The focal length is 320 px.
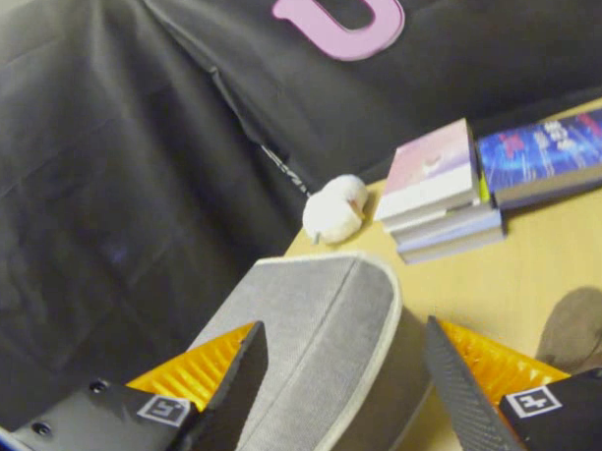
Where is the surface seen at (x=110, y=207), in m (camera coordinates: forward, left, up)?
(0.694, 0.471, 0.039)

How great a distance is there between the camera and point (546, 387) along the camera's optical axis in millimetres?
59

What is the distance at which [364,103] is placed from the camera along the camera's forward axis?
2.537 feet

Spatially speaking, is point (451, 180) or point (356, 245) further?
point (356, 245)

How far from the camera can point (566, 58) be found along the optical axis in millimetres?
414

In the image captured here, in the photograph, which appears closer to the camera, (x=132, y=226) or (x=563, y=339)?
(x=563, y=339)

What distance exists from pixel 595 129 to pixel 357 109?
60.2 centimetres

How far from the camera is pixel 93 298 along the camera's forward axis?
2.030 feet

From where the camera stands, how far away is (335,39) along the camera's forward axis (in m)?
0.675

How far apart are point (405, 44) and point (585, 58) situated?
1.403 ft

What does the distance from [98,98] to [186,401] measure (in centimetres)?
93.2

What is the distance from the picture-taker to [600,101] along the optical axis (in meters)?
0.403

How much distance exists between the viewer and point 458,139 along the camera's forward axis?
48.1 cm

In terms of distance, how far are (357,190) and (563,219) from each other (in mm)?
437

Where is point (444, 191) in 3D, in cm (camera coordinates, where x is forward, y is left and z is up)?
(39.1, -18.7, 5.0)

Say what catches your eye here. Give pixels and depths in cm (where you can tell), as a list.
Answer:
- grey storage box (322, 366)
- white plush toy (333, 209): 63.2 cm

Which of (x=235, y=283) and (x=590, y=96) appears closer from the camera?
(x=590, y=96)

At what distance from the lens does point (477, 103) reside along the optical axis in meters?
0.618
